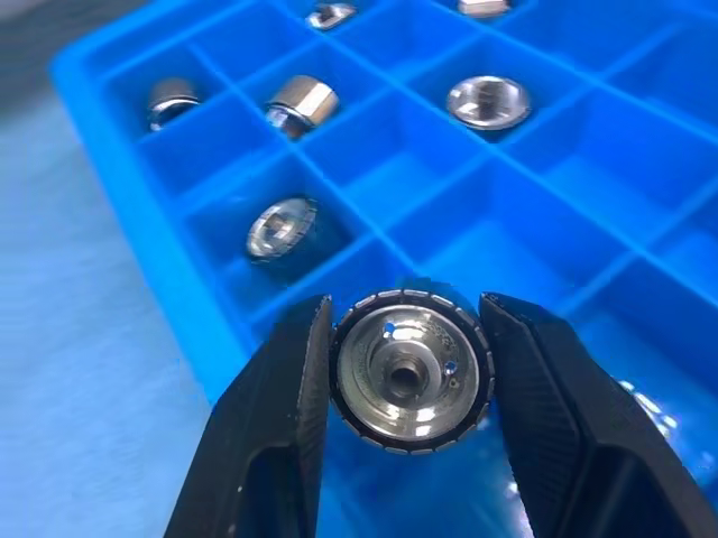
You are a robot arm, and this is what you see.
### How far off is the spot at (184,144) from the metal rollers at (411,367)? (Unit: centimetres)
15.2 centimetres

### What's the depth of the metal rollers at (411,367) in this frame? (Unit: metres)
0.088 metres

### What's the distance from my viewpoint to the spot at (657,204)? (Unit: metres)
0.158 metres

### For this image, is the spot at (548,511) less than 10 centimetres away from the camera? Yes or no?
yes

